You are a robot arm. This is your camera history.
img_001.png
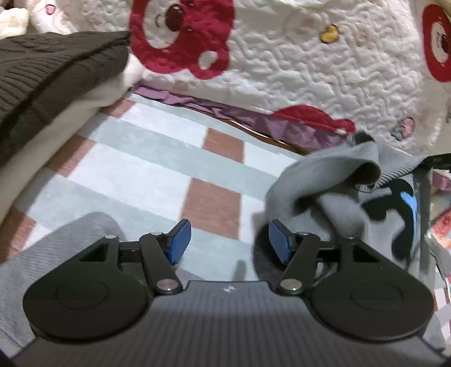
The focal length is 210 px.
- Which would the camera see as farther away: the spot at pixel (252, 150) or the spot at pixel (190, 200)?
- I think the spot at pixel (252, 150).
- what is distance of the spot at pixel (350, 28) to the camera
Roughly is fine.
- It's about 10 inches away.
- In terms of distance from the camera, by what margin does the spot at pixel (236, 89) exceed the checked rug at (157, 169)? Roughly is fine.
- Estimated 5 inches.
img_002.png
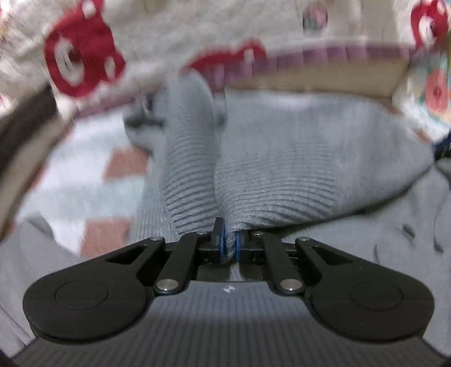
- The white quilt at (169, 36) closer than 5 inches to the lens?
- no
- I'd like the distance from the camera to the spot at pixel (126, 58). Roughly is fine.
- The camera is 14 inches from the spot at pixel (126, 58).
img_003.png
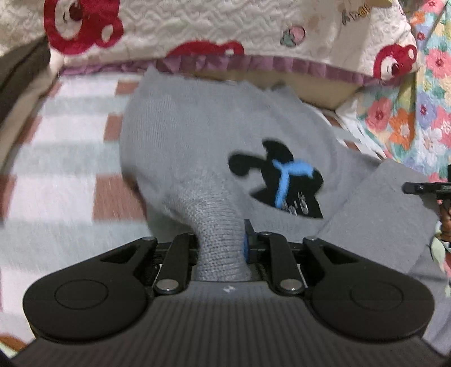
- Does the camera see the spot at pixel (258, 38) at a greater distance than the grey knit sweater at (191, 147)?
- yes
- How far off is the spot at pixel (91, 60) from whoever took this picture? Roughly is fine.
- Roughly 14 inches from the viewpoint.
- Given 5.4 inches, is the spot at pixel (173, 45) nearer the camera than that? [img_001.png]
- no
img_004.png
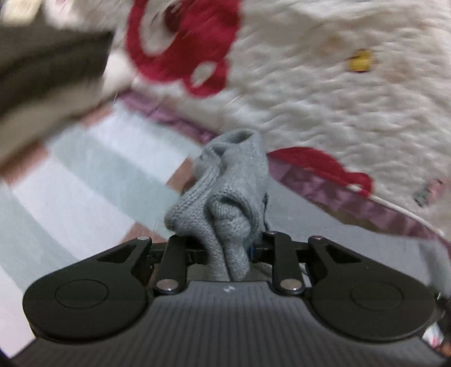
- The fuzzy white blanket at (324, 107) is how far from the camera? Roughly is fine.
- The fuzzy white blanket at (324, 107) sits about 11 inches away.
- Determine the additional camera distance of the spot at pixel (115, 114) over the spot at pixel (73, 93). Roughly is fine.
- 3 inches, approximately.
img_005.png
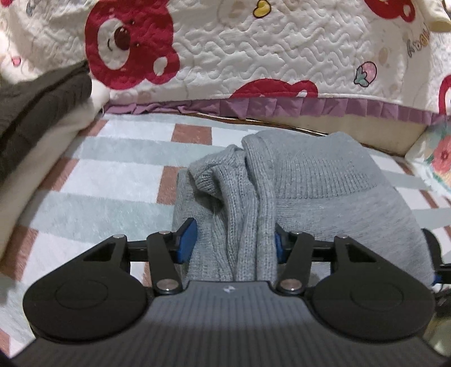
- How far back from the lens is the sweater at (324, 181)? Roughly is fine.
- Estimated at 7 inches.
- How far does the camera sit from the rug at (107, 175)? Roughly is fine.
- Close to 10 inches.
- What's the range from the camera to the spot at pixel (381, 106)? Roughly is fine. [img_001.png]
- About 13 inches.
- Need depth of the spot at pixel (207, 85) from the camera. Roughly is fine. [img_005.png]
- About 16 inches.
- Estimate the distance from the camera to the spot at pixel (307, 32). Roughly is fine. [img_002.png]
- 14 inches, roughly.
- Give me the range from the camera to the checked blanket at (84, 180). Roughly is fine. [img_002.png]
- That's 9 inches.
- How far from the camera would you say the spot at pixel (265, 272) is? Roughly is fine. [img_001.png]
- I'd say 8 inches.
